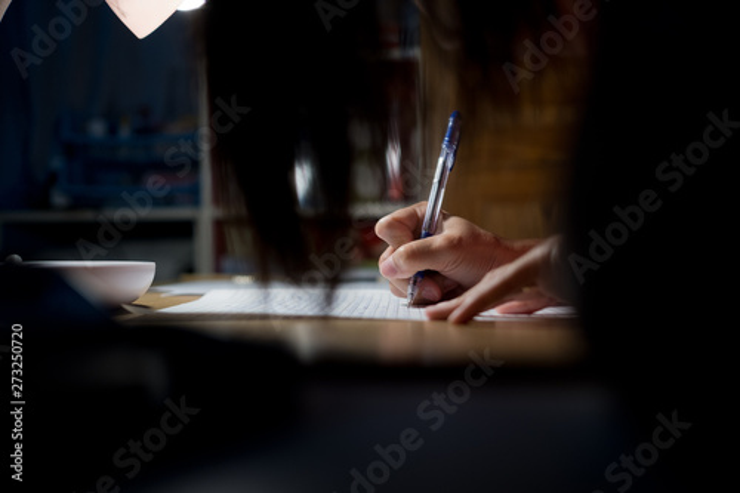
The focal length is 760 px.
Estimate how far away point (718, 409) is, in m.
0.40
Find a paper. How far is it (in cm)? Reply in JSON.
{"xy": [318, 305], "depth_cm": 56.3}
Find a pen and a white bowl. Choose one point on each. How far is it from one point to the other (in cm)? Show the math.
Pen: pixel (437, 191), depth ≈ 54.5 cm
White bowl: pixel (104, 279), depth ≈ 53.2 cm
Offset in the image plane ≈ 24.1 cm
Depth offset = 54.5 - 53.2 = 1.3 cm
Distance = √(offset in the image plane² + depth offset²) = √(24.1² + 1.3²) = 24.1 cm
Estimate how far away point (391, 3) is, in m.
0.47
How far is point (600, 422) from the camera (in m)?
0.39
